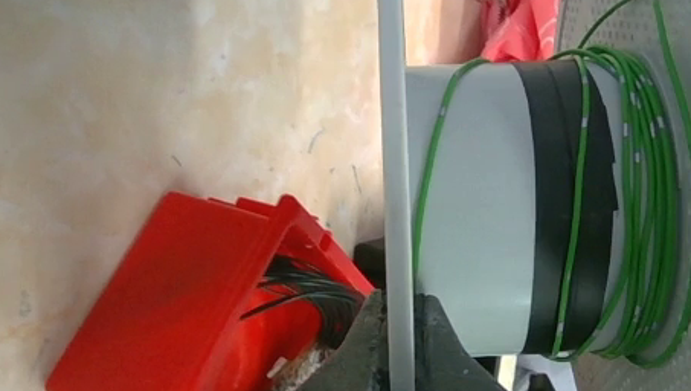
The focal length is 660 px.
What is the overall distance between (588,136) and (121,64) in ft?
0.68

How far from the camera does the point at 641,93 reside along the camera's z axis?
0.15 meters

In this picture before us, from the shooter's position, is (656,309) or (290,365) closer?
(656,309)

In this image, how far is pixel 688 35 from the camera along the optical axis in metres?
0.14

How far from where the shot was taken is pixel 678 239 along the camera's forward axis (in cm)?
13.9

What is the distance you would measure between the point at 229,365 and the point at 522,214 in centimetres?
26.3

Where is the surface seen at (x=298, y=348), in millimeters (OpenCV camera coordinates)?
(-28, 92, 395)

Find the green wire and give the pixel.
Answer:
[649,206]

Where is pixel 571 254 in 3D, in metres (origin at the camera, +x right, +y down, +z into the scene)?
(0.052, 0.014, 0.148)

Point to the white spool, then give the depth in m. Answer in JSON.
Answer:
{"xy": [481, 206], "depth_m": 0.149}

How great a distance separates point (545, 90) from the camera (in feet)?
0.53

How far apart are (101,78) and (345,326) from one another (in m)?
0.18

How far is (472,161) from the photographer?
0.15 m

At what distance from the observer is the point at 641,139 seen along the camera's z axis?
14.8 centimetres

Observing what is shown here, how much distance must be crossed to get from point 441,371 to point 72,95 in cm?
22.7

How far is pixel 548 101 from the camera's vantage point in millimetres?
160

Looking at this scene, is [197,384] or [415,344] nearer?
[415,344]

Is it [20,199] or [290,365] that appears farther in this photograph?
[290,365]

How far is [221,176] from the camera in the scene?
13.69 inches
